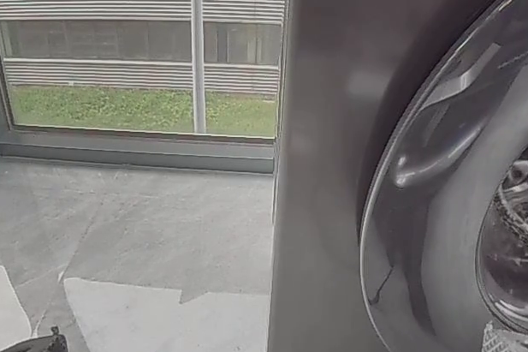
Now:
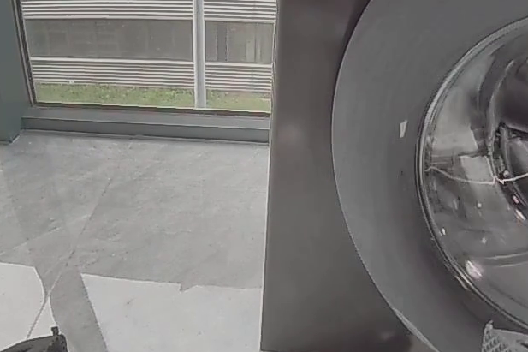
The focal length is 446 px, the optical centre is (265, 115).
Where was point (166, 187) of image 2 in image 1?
[154, 229]
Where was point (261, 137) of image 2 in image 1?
[260, 163]
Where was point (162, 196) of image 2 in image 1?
[149, 240]
